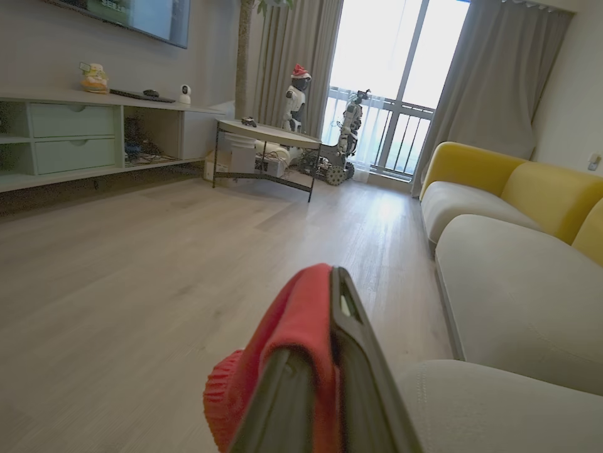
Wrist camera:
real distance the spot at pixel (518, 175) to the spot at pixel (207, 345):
2.50 m
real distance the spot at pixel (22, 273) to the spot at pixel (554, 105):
3.87 m
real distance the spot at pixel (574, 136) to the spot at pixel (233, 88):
3.03 m
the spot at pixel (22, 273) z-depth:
1.05 m
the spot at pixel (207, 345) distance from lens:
0.89 m
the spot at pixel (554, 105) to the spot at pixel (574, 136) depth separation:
0.49 m
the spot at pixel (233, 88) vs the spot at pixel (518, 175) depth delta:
0.89 m
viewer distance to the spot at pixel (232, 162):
2.36 m
